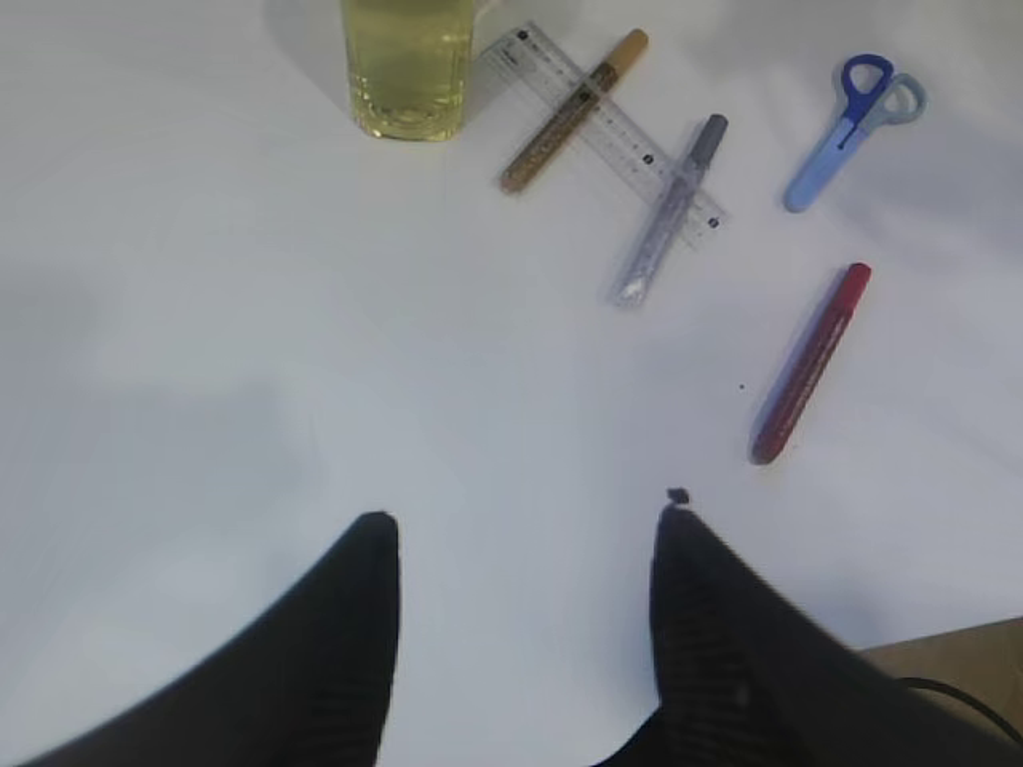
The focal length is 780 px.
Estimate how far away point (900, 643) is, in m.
0.395
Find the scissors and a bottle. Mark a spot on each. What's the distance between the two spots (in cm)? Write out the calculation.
Scissors: pixel (868, 112), depth ≈ 47.1 cm
Bottle: pixel (409, 47), depth ≈ 35.6 cm
Gap in the image plane ≈ 25.8 cm
Depth gap = 47.1 - 35.6 = 11.5 cm
Distance = sqrt(gap in the image plane^2 + depth gap^2) = sqrt(25.8^2 + 11.5^2) = 28.2 cm
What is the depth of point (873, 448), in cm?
42.0
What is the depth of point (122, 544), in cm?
35.8
